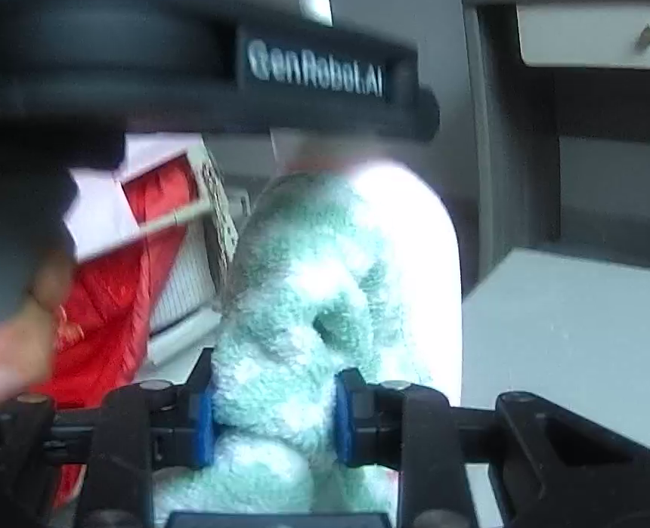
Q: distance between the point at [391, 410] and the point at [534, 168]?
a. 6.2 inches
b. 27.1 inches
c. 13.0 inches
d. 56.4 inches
d
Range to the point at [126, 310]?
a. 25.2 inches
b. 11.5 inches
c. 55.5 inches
a
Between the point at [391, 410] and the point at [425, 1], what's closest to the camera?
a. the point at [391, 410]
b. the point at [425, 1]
a
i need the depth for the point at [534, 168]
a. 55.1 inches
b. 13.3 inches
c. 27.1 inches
a
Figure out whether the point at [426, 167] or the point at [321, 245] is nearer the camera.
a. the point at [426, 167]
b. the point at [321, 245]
b
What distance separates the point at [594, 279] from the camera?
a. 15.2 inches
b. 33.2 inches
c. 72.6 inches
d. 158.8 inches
a
